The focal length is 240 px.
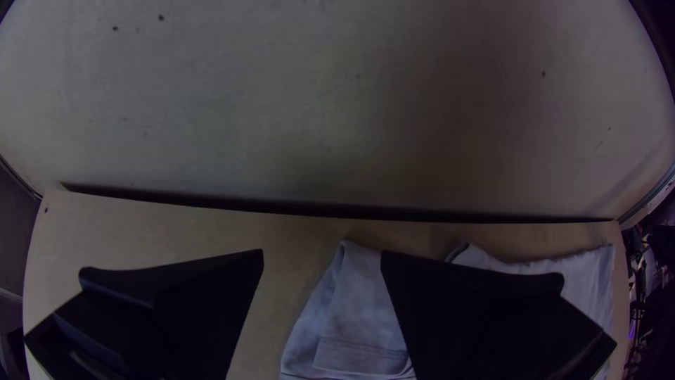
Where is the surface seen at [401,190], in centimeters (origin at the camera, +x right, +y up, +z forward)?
(6.4, 0.2, 19.0)

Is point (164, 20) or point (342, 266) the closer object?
point (164, 20)

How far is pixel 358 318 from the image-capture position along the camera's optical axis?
0.148 metres

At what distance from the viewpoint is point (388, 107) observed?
12.1 centimetres

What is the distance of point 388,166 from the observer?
0.165 metres

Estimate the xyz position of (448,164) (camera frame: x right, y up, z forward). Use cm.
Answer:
(9.2, 2.1, 16.0)

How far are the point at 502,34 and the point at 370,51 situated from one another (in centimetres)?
6.9

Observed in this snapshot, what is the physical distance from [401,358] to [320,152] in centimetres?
15.6

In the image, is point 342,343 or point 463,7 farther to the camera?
point 342,343

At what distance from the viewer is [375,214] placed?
209 millimetres

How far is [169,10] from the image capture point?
0.067m

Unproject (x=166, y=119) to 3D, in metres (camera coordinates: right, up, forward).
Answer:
(-0.096, 0.046, 0.123)

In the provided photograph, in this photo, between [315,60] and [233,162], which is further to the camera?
[233,162]

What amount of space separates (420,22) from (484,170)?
13.5 cm

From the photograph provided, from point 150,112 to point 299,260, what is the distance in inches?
5.44

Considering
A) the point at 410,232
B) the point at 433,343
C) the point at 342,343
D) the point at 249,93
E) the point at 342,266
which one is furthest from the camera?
the point at 410,232

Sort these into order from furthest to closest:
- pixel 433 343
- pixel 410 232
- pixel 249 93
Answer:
pixel 410 232 → pixel 249 93 → pixel 433 343

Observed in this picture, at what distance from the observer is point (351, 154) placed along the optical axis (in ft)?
0.511

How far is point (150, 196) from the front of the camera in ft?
0.641

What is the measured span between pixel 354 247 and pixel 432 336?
0.106 m

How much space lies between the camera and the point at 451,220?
216mm

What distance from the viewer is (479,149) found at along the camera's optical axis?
0.472ft
